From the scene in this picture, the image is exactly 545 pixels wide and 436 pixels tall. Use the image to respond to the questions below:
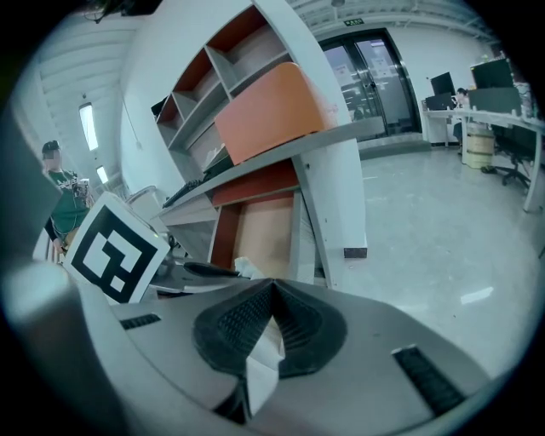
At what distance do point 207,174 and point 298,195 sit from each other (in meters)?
0.230

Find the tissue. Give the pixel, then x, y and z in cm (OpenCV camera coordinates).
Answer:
(248, 267), at (-3.5, 7.5, 16.8)

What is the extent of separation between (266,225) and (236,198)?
0.081 m

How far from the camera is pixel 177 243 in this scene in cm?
133.6

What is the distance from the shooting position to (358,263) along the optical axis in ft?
2.239

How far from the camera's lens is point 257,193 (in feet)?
0.664

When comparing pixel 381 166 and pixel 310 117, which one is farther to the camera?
pixel 381 166

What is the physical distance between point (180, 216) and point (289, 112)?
0.487m

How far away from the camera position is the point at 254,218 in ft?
0.941

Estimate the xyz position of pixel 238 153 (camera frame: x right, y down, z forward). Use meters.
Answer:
(-0.051, -0.089, 0.175)

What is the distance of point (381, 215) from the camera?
0.934 m

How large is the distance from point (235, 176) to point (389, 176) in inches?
88.71

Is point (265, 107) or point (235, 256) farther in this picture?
point (235, 256)

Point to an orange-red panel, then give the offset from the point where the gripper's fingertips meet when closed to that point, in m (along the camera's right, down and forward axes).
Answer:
[268, 111], offset (0.002, -0.169, 0.015)

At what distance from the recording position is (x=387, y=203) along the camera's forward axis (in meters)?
1.027

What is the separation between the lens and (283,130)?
12.7cm

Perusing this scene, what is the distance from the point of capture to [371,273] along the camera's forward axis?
0.609 m

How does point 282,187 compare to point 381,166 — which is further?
point 381,166

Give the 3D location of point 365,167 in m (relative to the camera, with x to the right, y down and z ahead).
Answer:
(1.637, -0.821, 1.902)
